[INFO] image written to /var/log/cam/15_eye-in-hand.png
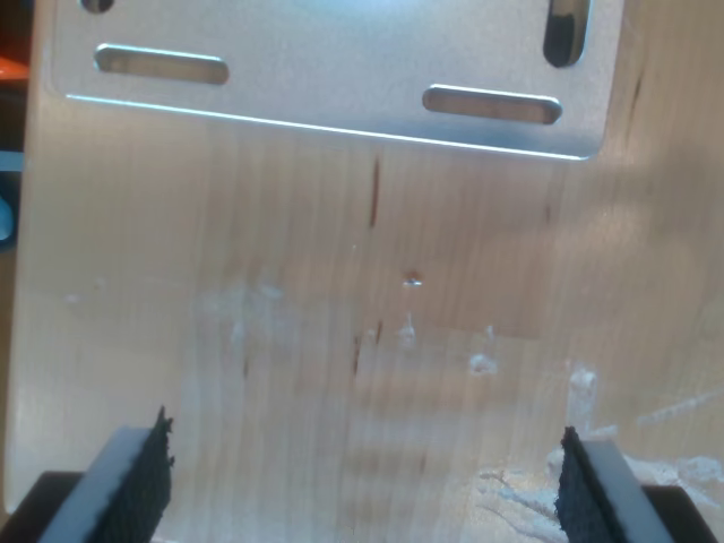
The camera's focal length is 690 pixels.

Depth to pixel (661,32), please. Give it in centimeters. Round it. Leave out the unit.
16
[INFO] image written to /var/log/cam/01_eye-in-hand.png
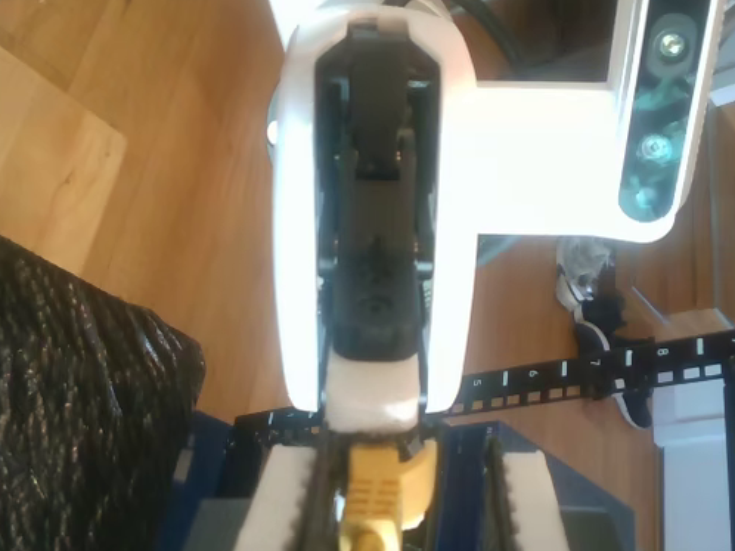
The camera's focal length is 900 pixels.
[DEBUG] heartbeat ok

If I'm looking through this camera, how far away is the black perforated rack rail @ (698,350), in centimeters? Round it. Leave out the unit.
53
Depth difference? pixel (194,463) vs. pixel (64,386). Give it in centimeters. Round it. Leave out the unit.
14
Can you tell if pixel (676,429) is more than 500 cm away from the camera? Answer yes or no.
No.
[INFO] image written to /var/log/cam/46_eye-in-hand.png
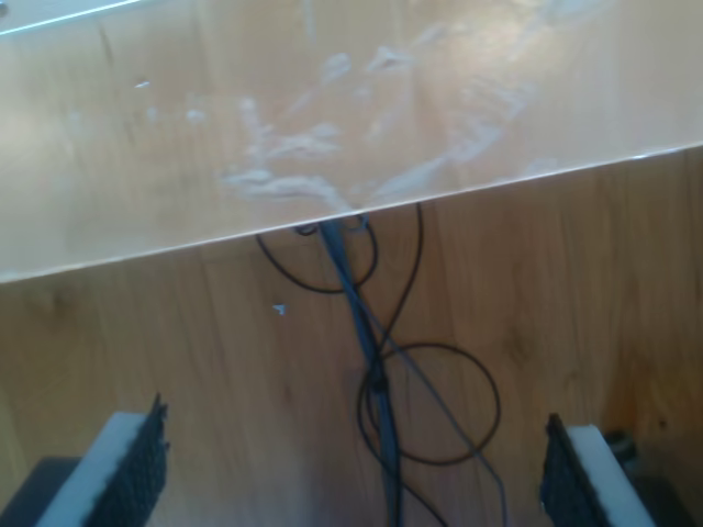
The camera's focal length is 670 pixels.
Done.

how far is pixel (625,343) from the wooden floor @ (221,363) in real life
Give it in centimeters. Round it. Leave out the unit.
23
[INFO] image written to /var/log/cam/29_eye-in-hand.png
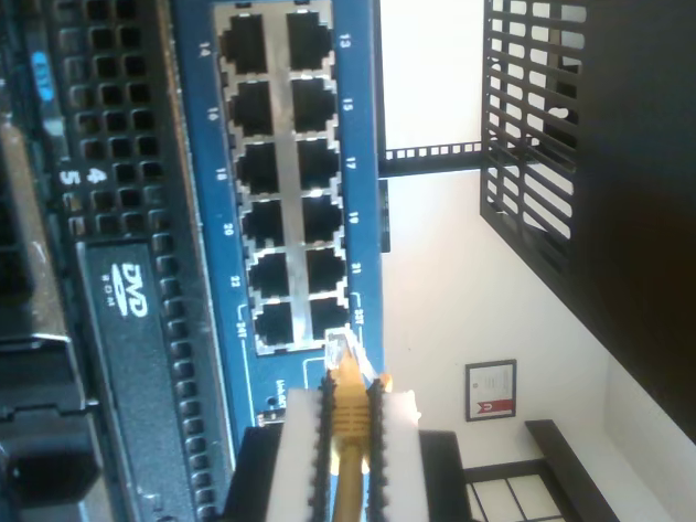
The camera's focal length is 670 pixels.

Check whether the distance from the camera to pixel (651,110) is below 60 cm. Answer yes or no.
Yes.
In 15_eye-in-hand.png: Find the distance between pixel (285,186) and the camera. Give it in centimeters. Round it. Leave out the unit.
17
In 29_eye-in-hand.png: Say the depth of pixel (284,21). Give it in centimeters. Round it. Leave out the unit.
15
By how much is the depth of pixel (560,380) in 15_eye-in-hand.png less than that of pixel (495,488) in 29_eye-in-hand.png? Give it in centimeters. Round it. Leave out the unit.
399
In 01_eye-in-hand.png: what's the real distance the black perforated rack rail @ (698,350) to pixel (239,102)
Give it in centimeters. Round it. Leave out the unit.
187
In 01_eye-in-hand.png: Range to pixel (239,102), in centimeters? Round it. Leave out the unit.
227
